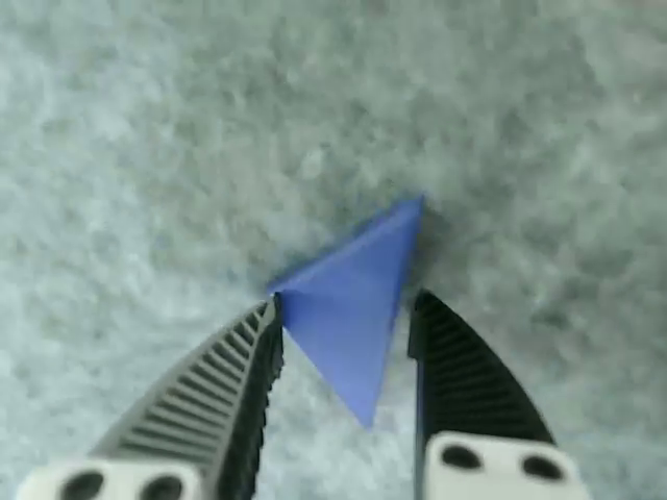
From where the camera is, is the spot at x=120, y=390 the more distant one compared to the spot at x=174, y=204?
yes
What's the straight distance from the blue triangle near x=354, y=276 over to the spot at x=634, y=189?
69 mm
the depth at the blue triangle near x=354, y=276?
114 mm
